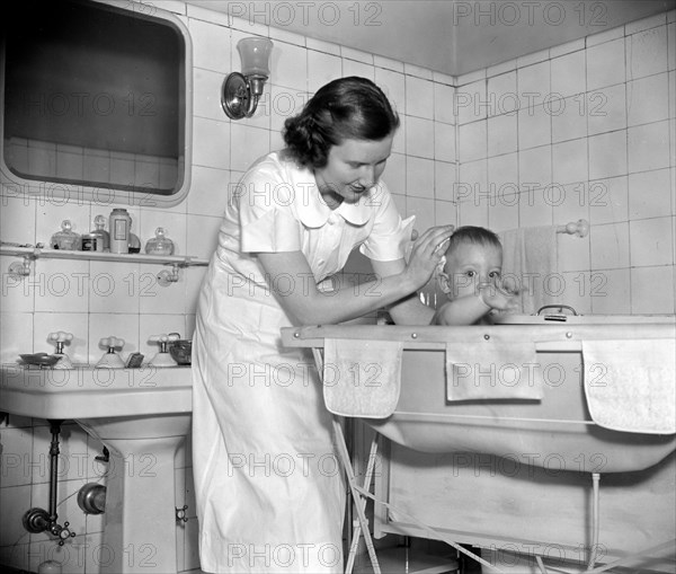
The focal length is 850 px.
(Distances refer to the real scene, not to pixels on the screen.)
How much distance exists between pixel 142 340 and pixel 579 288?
4.73 feet

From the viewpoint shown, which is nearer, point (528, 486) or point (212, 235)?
point (528, 486)

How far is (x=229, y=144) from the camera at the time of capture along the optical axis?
8.78ft

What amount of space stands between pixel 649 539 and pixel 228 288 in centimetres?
99

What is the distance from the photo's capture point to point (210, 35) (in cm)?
264

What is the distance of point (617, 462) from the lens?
4.75ft

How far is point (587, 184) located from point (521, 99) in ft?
1.50

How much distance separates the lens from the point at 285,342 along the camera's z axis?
1714 mm

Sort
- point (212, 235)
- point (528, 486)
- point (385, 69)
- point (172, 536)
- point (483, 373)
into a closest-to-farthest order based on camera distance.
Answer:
1. point (483, 373)
2. point (528, 486)
3. point (172, 536)
4. point (212, 235)
5. point (385, 69)

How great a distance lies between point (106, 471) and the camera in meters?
2.35

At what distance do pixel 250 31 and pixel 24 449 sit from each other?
4.79 ft

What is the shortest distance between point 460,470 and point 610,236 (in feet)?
4.12

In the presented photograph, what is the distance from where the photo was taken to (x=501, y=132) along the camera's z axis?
319 centimetres

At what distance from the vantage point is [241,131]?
8.89 feet

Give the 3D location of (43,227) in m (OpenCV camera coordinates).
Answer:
(-0.80, -0.16, 2.32)

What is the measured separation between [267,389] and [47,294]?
34.1 inches

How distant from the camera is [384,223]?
1.95 meters

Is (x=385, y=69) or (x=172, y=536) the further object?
(x=385, y=69)

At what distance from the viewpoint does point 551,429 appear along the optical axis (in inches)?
57.8

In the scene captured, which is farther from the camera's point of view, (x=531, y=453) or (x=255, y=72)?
(x=255, y=72)

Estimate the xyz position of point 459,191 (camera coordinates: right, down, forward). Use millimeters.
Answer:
(480, -380, 3369)

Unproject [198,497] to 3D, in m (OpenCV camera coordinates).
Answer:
(-0.30, 0.46, 1.85)

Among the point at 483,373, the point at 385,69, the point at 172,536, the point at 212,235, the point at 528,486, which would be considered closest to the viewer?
the point at 483,373
